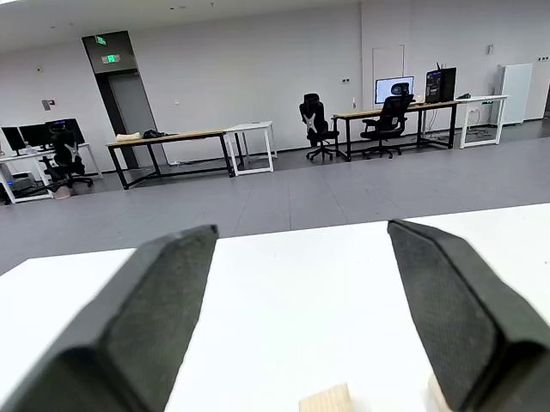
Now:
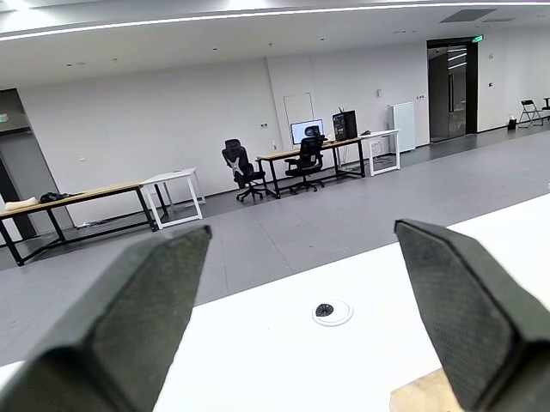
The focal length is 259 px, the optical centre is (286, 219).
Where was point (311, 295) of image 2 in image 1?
hidden
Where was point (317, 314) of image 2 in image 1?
hidden
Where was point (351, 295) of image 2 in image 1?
hidden
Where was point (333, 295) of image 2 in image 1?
hidden
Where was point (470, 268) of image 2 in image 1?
on the gripper
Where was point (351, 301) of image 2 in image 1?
hidden
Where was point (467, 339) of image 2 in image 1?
on the gripper
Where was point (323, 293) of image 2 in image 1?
hidden
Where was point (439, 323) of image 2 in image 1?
on the gripper
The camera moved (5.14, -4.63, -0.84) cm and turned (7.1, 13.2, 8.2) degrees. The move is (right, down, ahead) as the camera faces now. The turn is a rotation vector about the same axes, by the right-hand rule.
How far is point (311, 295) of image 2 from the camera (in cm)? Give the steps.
In image 1: hidden, so can't triangulate
Depth ≈ 44.4 cm
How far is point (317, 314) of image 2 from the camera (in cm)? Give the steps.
In image 1: hidden, so can't triangulate
Depth ≈ 40.1 cm
